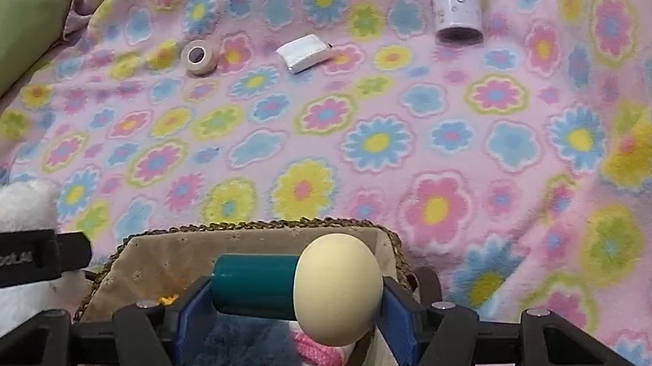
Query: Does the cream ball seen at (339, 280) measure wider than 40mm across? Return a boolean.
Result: False
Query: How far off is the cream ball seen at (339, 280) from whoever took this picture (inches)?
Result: The depth of the cream ball seen at (339, 280) is 4.7in.
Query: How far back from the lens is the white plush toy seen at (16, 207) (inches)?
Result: The estimated depth of the white plush toy seen at (16, 207) from the camera is 7.5in.
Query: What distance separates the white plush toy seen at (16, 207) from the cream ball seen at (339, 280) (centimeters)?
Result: Taking depth into account, the white plush toy seen at (16, 207) and the cream ball seen at (339, 280) are 17.3cm apart.
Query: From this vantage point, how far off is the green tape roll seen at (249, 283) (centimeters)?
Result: The range from the camera to the green tape roll seen at (249, 283) is 13.0cm.
